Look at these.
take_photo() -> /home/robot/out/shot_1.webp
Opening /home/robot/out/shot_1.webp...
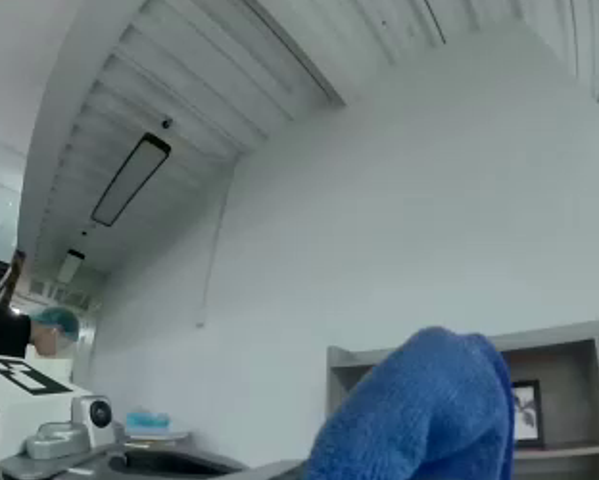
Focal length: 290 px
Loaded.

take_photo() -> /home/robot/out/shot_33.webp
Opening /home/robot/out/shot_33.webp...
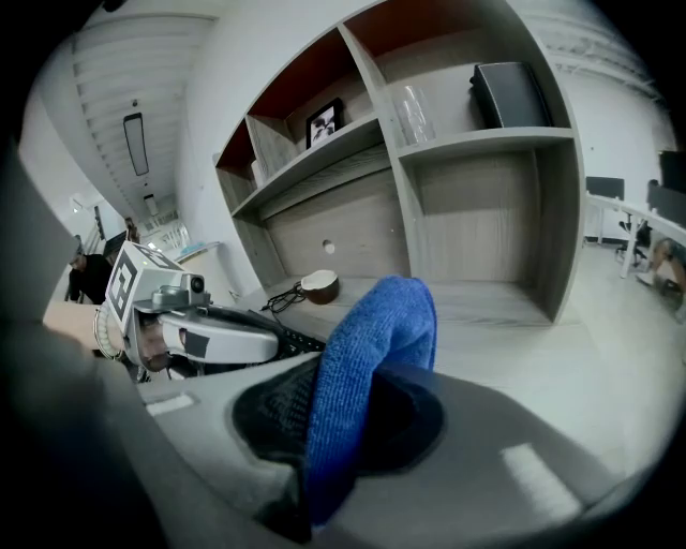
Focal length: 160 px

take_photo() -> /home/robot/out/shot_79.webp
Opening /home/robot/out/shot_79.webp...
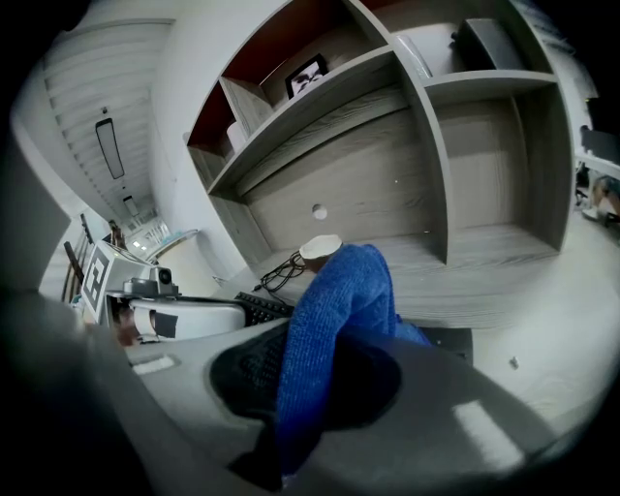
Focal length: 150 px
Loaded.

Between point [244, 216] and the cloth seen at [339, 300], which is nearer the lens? cloth seen at [339, 300]
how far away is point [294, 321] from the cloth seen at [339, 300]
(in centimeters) 3
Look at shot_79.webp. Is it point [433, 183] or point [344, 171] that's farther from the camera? point [344, 171]
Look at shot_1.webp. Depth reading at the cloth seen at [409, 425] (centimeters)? 7
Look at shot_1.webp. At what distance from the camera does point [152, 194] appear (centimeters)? 272
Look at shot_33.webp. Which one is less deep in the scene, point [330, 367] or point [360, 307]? point [330, 367]
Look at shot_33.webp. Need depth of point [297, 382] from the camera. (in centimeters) 7
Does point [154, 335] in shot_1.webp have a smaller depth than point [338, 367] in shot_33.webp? no
